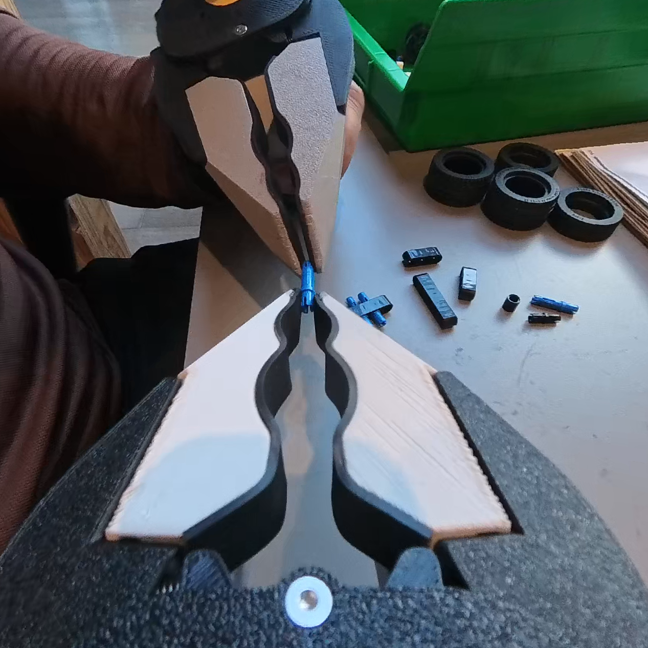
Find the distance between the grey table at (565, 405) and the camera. 20.3 centimetres
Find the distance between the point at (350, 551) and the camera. 15.8 centimetres
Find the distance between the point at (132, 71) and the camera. 26.7 centimetres
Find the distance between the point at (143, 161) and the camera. 28.4 centimetres
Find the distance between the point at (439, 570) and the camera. 5.8 centimetres
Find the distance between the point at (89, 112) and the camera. 27.5 centimetres
